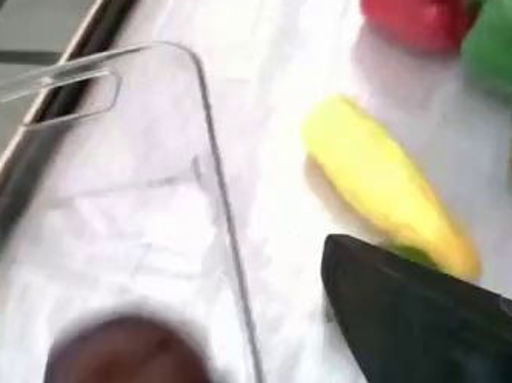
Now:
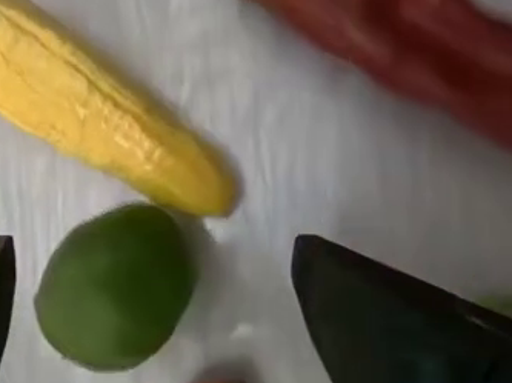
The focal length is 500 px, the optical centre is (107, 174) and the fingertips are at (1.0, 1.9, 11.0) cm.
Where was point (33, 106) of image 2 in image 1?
[360, 175]
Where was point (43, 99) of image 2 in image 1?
[371, 174]
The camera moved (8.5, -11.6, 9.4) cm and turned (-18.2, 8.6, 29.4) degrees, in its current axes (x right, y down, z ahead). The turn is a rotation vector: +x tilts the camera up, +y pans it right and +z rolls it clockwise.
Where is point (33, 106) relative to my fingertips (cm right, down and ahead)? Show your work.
Match in image 1: (360, 175)
Lens distortion: small
Without the rotation = (360, 175) rotated by (18.2, -8.6, -29.4) degrees = (219, -90)
Disparity in y = -90 - 106 = -196 px
Pixels from centre = -90 - 174 = -264 px
Depth = (focal length * move down - pixels from centre * move ahead) / disparity = (500 * (-11.6) - (-264) * 9.4) / (-196) = (-5800 - (-2481.6)) / (-196) = -3318.4 / (-196) = 16.9 cm
Right of the camera = (x - centre x) * depth / focal length = (33 - 107) * 16.9 / 500 = -2.5 cm
Down from the camera = (y - centre y) * depth / focal length = (106 - 174) * 16.9 / 500 = -2.3 cm
Offset = (right, down, depth) - fingertips = (-2.5, -2.3, 16.9) - (1.0, 1.9, 11.0) = (-3.5, -4.2, 5.9) cm
Is that point where the fingertips would close? no
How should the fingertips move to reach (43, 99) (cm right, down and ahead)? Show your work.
Match in image 1: (371, 174)
Lens distortion: small
Without the rotation = (371, 174) rotated by (18.2, -8.6, -29.4) degrees = (228, -96)
Disparity in y = -96 - 99 = -195 px
Pixels from centre = -96 - 174 = -270 px
Depth = (focal length * move down - pixels from centre * move ahead) / disparity = (500 * (-11.6) - (-270) * 9.4) / (-195) = (-5800 - (-2538)) / (-195) = -3262 / (-195) = 16.7 cm
Right of the camera = (x - centre x) * depth / focal length = (43 - 107) * 16.7 / 500 = -2.1 cm
Down from the camera = (y - centre y) * depth / focal length = (99 - 174) * 16.7 / 500 = -2.5 cm
Offset = (right, down, depth) - fingertips = (-2.1, -2.5, 16.7) - (1.0, 1.9, 11.0) = (-3.1, -4.4, 5.7) cm
Is that point where the fingertips would close? no
